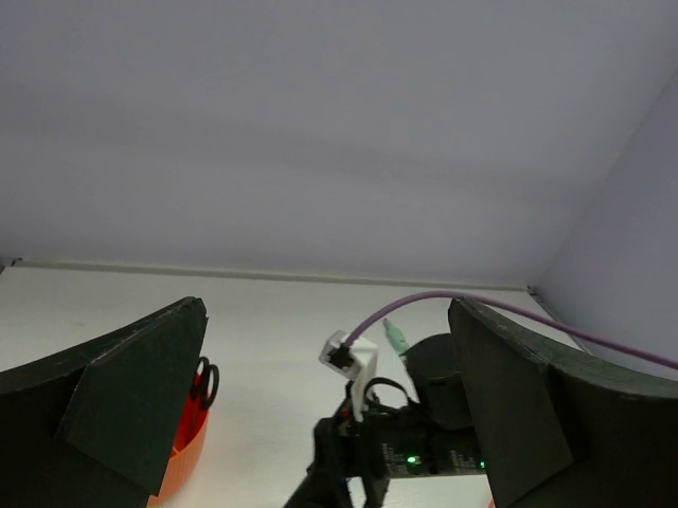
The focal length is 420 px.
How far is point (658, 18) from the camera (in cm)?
74.6
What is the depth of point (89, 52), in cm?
54.7
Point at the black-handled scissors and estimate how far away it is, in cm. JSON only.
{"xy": [201, 391], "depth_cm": 45.1}
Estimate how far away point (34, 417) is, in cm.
6.9
